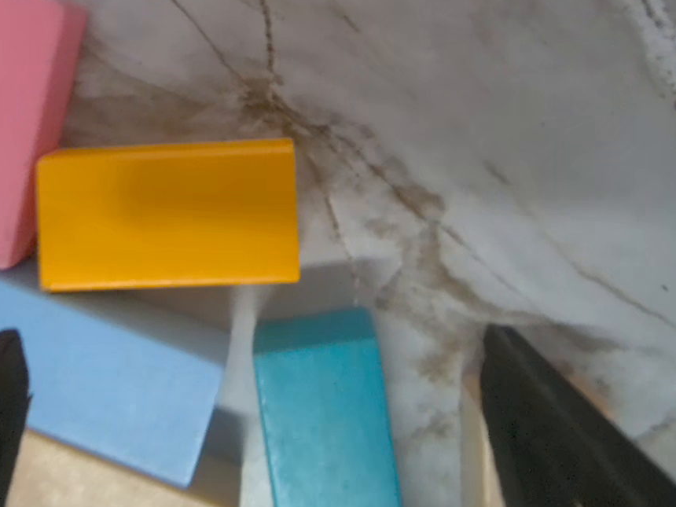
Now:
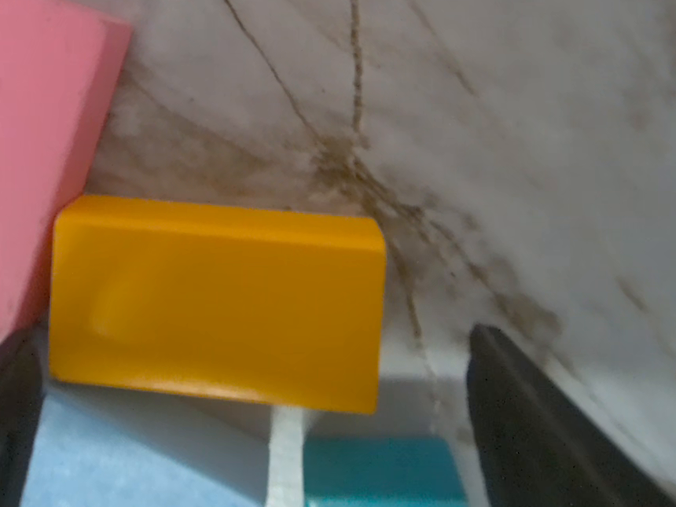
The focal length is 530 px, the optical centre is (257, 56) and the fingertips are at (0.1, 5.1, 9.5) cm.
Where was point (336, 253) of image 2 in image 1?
[255, 158]
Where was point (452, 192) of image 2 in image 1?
[350, 110]
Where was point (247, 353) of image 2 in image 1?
[197, 248]
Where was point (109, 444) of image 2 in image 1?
[96, 335]
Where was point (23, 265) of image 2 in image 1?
[14, 202]
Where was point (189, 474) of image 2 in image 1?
[162, 350]
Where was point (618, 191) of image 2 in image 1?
[475, 93]
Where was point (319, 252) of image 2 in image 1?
[242, 159]
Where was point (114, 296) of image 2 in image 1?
[89, 217]
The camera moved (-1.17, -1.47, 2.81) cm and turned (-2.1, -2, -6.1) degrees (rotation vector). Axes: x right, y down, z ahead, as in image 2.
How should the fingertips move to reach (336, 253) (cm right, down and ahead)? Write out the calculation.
Same point in image 1: (255, 158)
Lens distortion: small
Without the rotation = (255, 158) rotated by (2.1, 2, 6.1) degrees = (264, 138)
Shift in y = 138 - 253 = -115 px
Pixels from centre = 138 - 56 = 82 px
Depth = (focal length * move down - pixels from centre * move ahead) / shift = (530 * (-1.47) - 82 * 2.81) / (-115) = (-779.1 - 230.42) / (-115) = -1009.52 / (-115) = 8.8 cm
Right of the camera ≈ 1.3 cm
Down from the camera ≈ 3.0 cm
From the fingertips = (right, down, depth) - fingertips = (1.3, 3.0, 8.8) - (0.1, 5.1, 9.5) = (1.2, -2.1, -0.7) cm
Would the fingertips close on that exact spot? no
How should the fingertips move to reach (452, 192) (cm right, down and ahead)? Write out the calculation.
Same point in image 1: (350, 110)
Lens distortion: small
Without the rotation = (350, 110) rotated by (2.1, 2, 6.1) degrees = (364, 101)
Shift in y = 101 - 192 = -91 px
Pixels from centre = 101 - 56 = 45 px
Depth = (focal length * move down - pixels from centre * move ahead) / shift = (530 * (-1.47) - 45 * 2.81) / (-91) = (-779.1 - 126.45) / (-91) = -905.55 / (-91) = 10.0 cm
Right of the camera ≈ 3.7 cm
Down from the camera ≈ 2.4 cm
From the fingertips = (right, down, depth) - fingertips = (3.7, 2.4, 10.0) - (0.1, 5.1, 9.5) = (3.6, -2.7, 0.5) cm
Would the fingertips close on that exact spot? no
